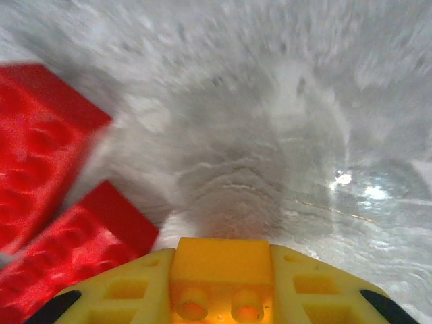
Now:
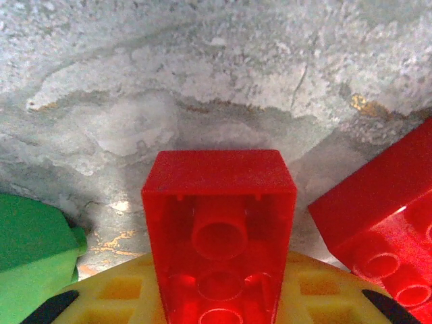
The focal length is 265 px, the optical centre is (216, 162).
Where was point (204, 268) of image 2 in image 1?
moved
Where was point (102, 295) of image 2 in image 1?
on the gripper
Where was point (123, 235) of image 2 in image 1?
out of view
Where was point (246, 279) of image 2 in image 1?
moved
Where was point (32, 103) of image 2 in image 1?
out of view
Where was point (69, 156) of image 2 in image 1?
out of view
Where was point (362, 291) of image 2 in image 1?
on the gripper
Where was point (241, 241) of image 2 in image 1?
moved
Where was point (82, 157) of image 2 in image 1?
out of view
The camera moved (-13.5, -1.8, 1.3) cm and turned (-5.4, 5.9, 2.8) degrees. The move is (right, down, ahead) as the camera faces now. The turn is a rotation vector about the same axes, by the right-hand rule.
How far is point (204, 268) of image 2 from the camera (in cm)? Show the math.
In image 1: it moved, so can't triangulate
Depth ~ 6.0 cm
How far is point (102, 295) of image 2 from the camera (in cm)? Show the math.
In image 1: it moves with the camera, so can't triangulate
Depth ~ 6.2 cm
